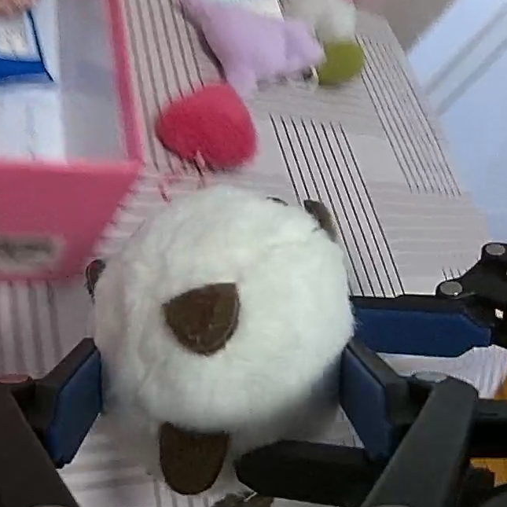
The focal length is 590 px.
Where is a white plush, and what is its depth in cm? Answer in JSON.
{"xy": [269, 387], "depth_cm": 12.4}
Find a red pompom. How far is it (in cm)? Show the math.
Pixel: (207, 127)
Edge pixels: (169, 150), (249, 114)
Size in the image = sqrt((249 - 169)^2 + (150 - 114)^2) = 88 px
Real size: about 5.7 cm
Depth = focal length * real size / size in the image = 590 * 5.7 / 88 = 38.2 cm
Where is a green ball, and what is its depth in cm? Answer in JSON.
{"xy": [343, 56], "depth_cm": 48.9}
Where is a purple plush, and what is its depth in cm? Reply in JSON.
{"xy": [255, 45], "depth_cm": 44.1}
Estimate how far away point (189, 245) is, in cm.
13.7
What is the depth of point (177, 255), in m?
0.136
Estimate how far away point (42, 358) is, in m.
0.275
